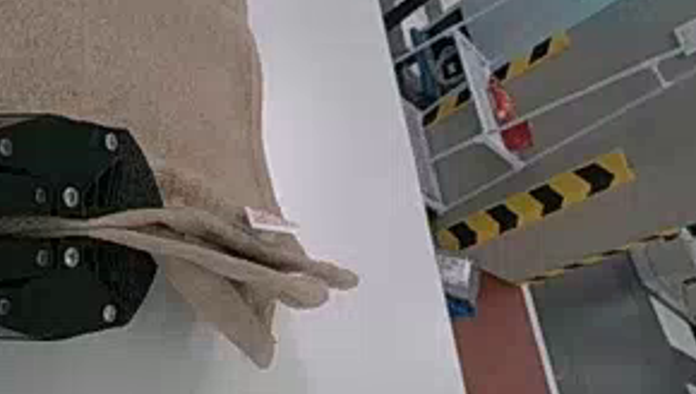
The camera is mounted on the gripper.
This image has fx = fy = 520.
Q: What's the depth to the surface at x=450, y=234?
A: Close to 226.6 centimetres.
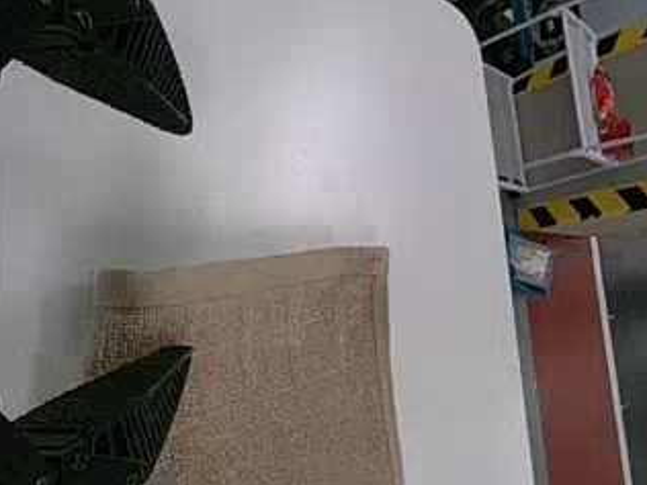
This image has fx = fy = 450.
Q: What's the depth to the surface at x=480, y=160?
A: Close to 38.1 centimetres.
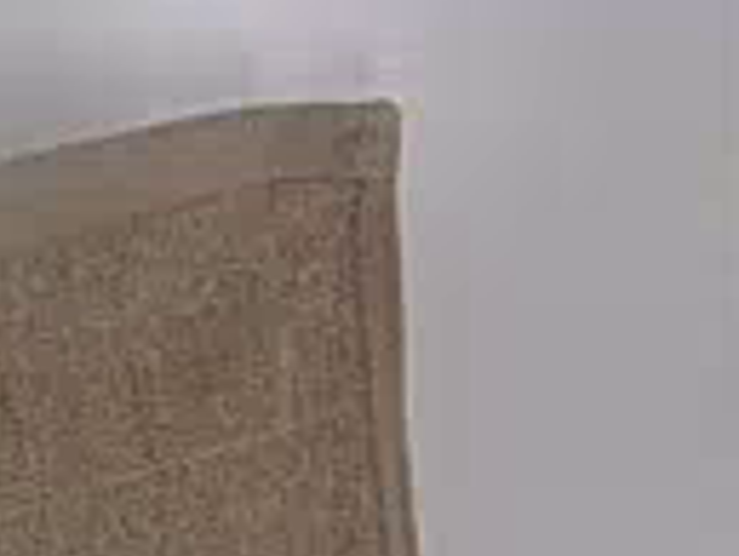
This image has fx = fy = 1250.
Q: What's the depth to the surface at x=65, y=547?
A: Close to 22.9 centimetres.
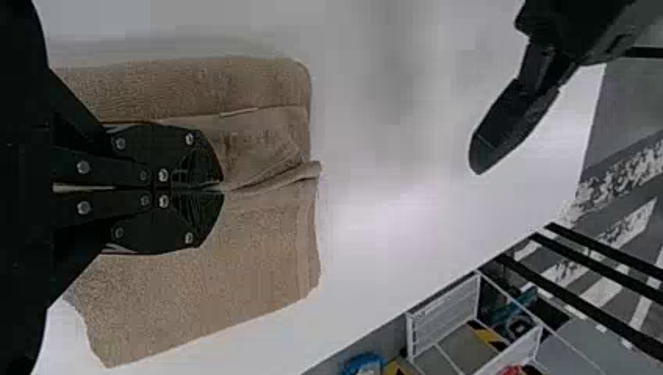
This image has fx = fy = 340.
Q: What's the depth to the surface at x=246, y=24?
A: Close to 25.4 centimetres.
